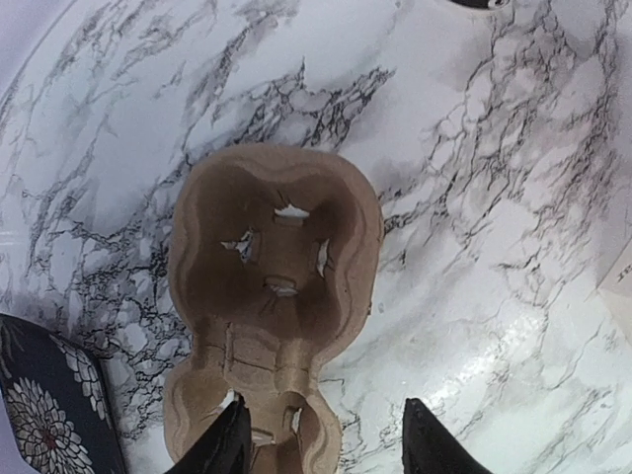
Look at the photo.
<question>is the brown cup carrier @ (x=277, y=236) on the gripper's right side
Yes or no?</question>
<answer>no</answer>
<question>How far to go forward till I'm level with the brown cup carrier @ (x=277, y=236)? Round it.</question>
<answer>5 in</answer>
